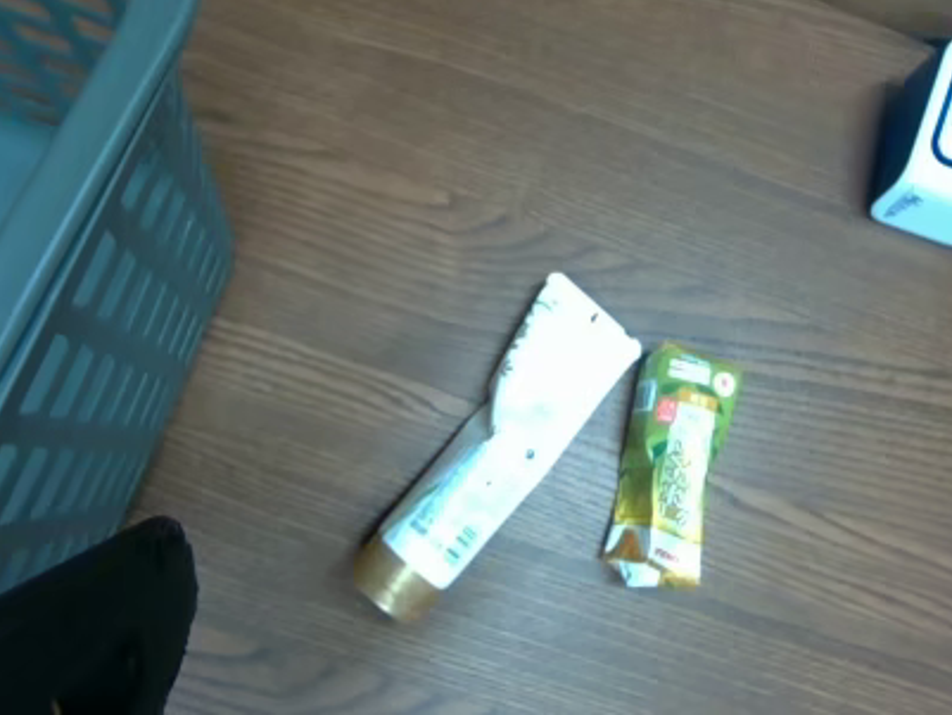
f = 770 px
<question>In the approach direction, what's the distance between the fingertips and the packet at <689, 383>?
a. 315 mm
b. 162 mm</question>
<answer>a. 315 mm</answer>
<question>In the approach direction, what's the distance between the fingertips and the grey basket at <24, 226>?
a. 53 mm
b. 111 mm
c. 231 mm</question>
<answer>b. 111 mm</answer>
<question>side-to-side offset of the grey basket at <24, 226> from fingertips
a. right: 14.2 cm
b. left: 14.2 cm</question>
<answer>b. left: 14.2 cm</answer>
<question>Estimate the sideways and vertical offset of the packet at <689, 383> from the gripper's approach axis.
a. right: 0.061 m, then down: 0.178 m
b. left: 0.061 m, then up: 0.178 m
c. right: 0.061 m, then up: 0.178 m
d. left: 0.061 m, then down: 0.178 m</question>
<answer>a. right: 0.061 m, then down: 0.178 m</answer>
